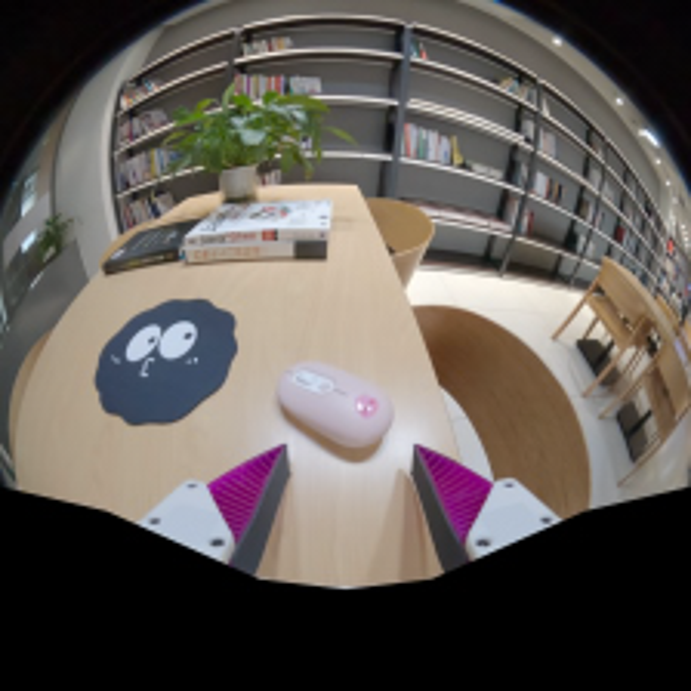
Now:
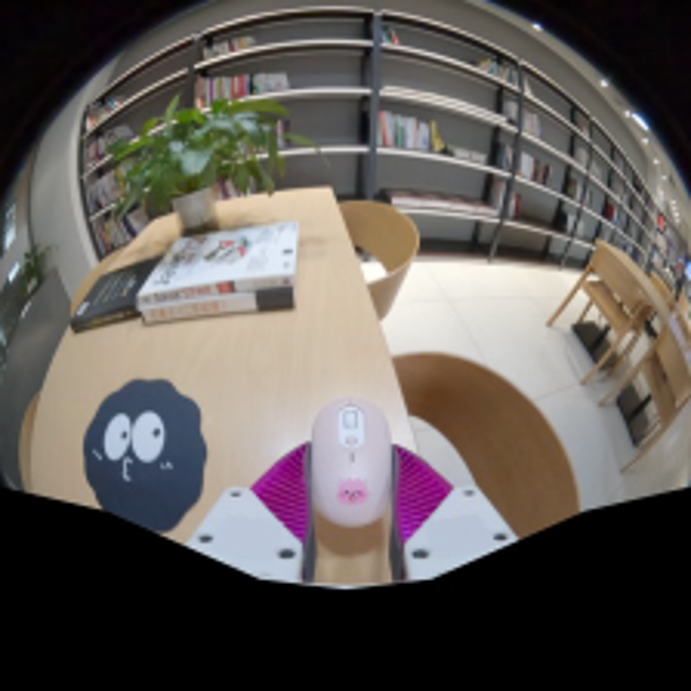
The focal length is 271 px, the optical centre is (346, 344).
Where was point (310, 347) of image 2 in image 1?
[338, 284]
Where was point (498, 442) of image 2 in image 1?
[501, 391]
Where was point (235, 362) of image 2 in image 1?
[272, 289]
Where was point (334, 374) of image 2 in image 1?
[359, 303]
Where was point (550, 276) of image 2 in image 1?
[559, 294]
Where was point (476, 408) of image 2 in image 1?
[481, 359]
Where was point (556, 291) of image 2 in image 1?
[564, 308]
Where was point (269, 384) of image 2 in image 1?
[302, 304]
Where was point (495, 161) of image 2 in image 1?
[510, 179]
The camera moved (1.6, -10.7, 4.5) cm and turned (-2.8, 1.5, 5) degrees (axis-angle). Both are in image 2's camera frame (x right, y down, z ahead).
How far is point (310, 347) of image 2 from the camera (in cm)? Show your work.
In image 1: (338, 284)
Lens distortion: small
With the camera's turn undone = (338, 284) rotated by (2.8, -1.5, -5) degrees = (325, 271)
Parallax in y = 271 - 347 = -76 px
Pixels from centre = 271 - 344 = -73 px
Depth = (focal length * move down - pixels from centre * move ahead) / parallax = (271 * (-10.7) - (-73) * 4.5) / (-76) = (-2899.7 - (-328.5)) / (-76) = -2571.2 / (-76) = 33.8 cm
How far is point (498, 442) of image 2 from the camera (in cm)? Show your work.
In image 1: (501, 391)
Lens distortion: too large to triangulate
Depth: about 32.6 cm
